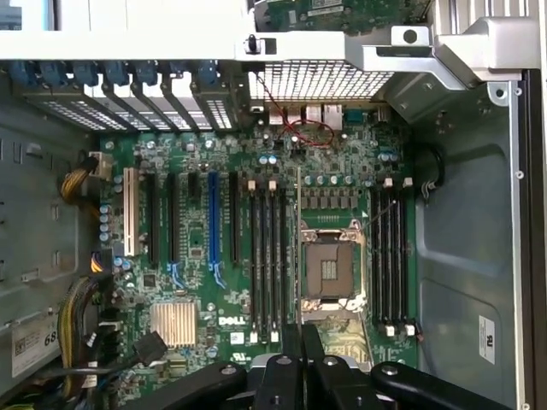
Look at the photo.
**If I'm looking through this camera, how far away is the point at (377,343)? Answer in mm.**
Roughly 347 mm from the viewpoint.

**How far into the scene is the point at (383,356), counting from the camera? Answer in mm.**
About 347 mm from the camera.

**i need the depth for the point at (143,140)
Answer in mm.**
I'd say 343 mm.

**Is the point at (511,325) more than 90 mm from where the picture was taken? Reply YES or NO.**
YES

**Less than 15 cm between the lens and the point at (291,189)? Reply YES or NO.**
NO

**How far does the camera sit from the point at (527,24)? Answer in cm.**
Roughly 20.2 cm from the viewpoint.

